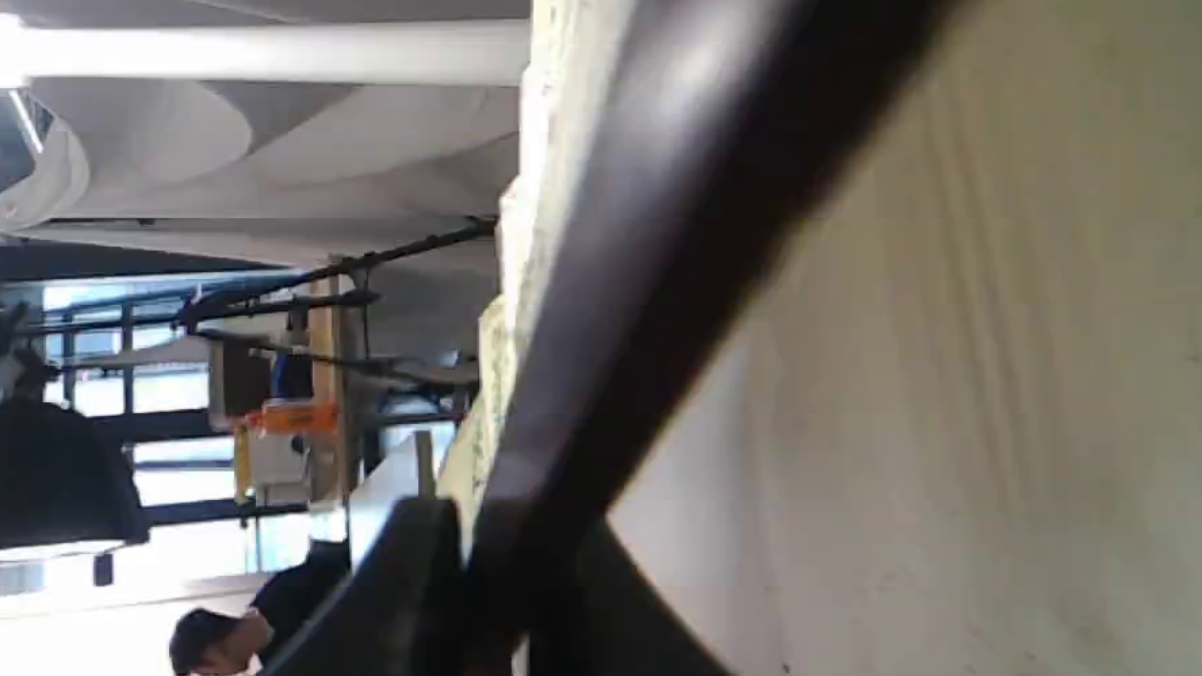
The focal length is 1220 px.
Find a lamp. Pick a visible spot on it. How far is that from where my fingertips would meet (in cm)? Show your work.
Where the fingertips would meet: at (498, 587), depth ≈ 12.1 cm
Lamp: at (23, 485), depth ≈ 367.2 cm
Ahead = object depth - fingertip depth = 367.2 - 12.1 = 355.1 cm
Right of the fingertips ≈ -141.0 cm
Down from the fingertips ≈ 56.0 cm
Total distance = √(ahead² + right² + down²) = √(355.1² + (-141.0)² + 56.0²) = 386.2 cm
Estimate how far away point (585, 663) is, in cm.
8.4
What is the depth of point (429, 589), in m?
0.094
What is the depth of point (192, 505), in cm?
454.3
